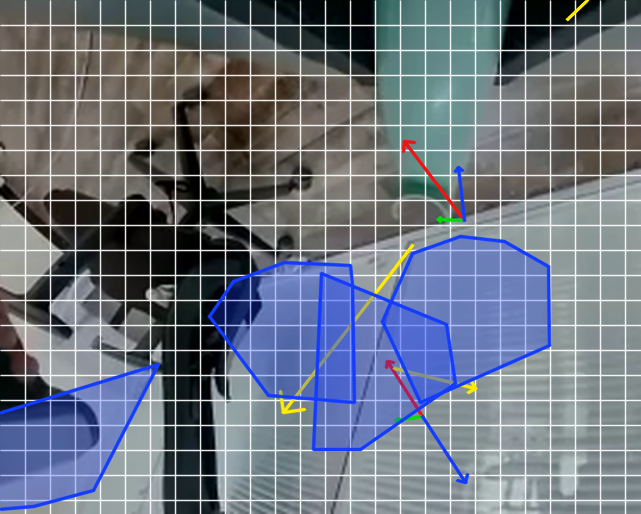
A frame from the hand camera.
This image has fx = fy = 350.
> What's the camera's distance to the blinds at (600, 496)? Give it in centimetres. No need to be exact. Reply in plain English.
Somewhere near 36 cm.
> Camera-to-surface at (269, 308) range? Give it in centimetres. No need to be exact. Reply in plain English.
I'd estimate 155 cm.
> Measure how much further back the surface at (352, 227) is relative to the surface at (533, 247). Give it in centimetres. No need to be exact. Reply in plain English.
Close to 46 cm.
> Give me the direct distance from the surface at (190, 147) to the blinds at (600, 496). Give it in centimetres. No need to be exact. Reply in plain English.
Close to 130 cm.
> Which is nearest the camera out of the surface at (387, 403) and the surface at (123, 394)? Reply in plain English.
The surface at (387, 403).
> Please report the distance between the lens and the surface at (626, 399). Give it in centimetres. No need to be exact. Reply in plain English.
Roughly 41 cm.
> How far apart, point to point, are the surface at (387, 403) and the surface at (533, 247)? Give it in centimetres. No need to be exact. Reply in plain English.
Somewhere around 53 cm.
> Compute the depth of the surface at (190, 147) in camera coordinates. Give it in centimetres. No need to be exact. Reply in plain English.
The surface at (190, 147) sits about 109 cm away.
